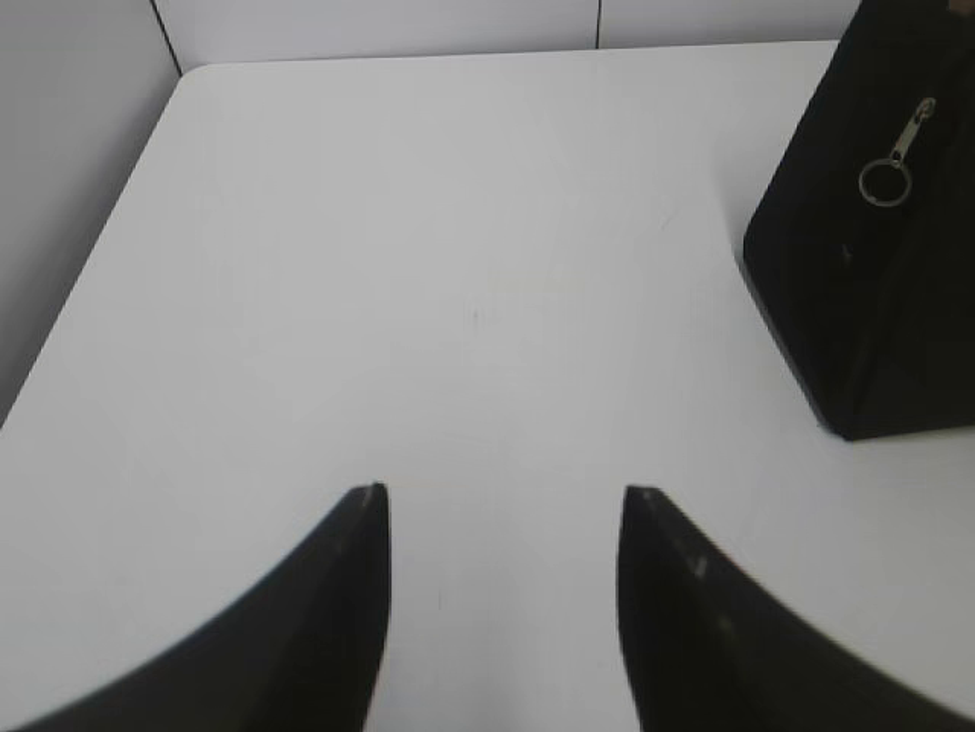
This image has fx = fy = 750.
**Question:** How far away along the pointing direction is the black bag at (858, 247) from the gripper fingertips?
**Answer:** 24.7 centimeters

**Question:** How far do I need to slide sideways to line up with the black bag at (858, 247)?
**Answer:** right by 17.0 centimeters

